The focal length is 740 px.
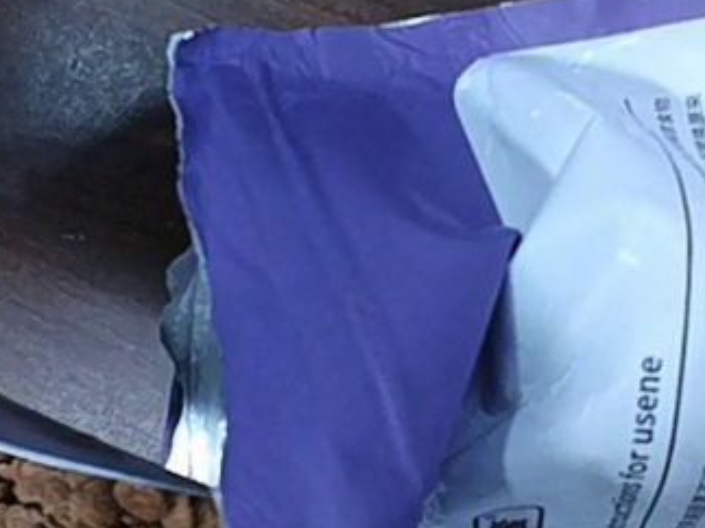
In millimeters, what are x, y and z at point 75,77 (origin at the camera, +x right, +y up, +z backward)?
(-86, 57, -213)

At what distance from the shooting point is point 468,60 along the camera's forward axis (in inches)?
4.66

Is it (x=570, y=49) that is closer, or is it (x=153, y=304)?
(x=570, y=49)

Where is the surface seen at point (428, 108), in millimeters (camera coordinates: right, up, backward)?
(12, 25, -114)

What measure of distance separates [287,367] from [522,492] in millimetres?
37

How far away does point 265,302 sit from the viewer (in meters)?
0.081

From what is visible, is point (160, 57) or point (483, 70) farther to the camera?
point (160, 57)

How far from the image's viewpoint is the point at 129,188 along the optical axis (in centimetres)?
21.1

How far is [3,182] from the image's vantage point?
21.5 cm

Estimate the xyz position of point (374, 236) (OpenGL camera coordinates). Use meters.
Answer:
(0.003, 0.003, -0.090)

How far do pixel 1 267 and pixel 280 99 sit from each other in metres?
0.151

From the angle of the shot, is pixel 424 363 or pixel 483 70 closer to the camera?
pixel 424 363

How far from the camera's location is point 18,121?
214 mm

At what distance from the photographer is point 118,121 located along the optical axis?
0.211 metres

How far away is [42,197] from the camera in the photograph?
0.214m

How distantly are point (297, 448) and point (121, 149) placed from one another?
0.162 m

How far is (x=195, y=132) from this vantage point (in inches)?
3.76

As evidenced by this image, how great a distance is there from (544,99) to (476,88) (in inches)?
0.45

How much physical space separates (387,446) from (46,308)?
0.562 feet

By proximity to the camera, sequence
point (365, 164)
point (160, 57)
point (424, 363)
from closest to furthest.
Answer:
point (424, 363)
point (365, 164)
point (160, 57)

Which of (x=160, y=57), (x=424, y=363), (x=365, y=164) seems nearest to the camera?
(x=424, y=363)

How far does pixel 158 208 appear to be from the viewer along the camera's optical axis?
0.211m
